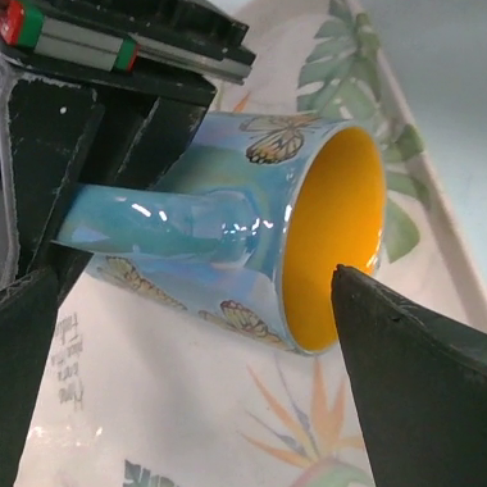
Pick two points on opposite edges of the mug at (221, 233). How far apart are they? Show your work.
Physical size ≈ 7.0 cm
Endpoints: (192, 314), (266, 116)
Size in pixels = √((266 − 192)² + (314 − 116)²) = 211 px
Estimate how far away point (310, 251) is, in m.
0.193
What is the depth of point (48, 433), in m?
0.306
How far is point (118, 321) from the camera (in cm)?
29.1
